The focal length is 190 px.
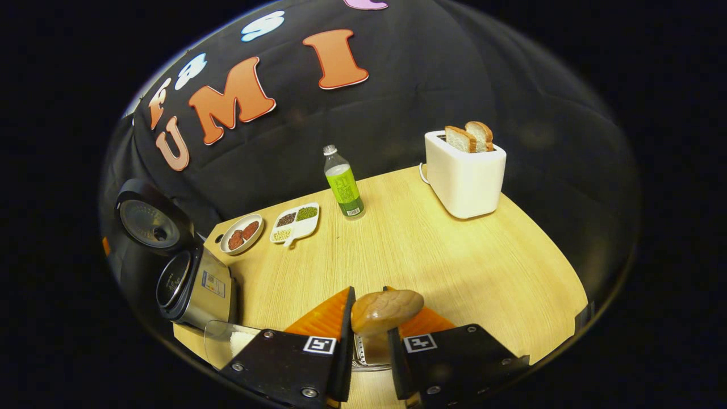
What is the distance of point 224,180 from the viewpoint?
23.19 inches

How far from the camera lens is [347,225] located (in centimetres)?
45.1

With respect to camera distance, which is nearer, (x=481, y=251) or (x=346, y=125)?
(x=481, y=251)

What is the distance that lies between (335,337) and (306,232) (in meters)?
0.403

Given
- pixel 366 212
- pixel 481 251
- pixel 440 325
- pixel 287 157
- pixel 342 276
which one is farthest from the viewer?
pixel 287 157

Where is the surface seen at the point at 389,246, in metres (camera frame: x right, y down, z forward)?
(0.051, 0.085, 0.355)

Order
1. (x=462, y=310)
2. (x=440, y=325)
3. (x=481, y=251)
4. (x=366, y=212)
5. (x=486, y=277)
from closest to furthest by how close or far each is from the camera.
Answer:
(x=440, y=325), (x=462, y=310), (x=486, y=277), (x=481, y=251), (x=366, y=212)

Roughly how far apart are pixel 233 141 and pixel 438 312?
0.811 m

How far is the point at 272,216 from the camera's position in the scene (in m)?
0.609

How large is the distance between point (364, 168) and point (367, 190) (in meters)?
0.125

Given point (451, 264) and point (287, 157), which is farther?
point (287, 157)

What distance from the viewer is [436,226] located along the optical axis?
360 mm

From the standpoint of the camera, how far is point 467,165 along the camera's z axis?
26.1 cm

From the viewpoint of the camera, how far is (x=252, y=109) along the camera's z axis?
0.442m

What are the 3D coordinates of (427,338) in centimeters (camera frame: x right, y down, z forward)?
(3.2, 7.5, 6.5)

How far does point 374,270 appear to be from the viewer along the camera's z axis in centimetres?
31.5

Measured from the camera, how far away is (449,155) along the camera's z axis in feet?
0.945

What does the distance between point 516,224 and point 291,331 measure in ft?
1.379

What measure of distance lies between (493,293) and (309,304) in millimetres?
316

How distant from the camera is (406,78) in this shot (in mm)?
433

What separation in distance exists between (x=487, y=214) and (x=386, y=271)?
0.260 meters

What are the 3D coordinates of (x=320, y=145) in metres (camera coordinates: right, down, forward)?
(-0.153, -0.246, 0.574)

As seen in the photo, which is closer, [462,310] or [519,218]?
[462,310]
